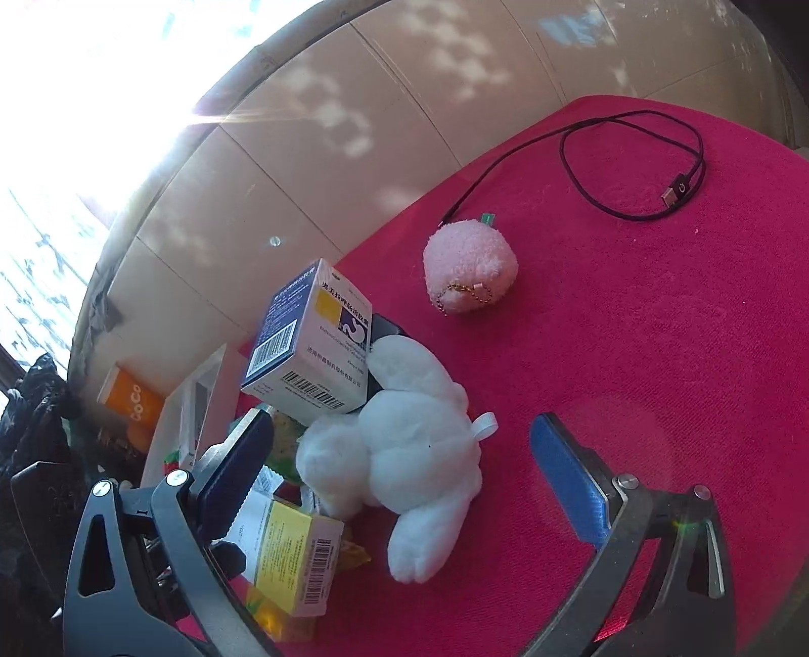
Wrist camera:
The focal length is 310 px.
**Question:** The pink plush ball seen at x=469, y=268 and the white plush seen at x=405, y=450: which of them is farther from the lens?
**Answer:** Farther: the pink plush ball

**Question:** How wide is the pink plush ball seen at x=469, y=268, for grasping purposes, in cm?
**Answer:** roughly 6.0 cm

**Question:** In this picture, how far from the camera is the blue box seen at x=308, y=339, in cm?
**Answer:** About 14.4 cm.

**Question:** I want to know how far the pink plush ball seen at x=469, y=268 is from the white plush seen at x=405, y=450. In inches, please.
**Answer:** approx 4.3 in

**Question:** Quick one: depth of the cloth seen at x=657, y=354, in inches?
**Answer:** Roughly 4.5 in.

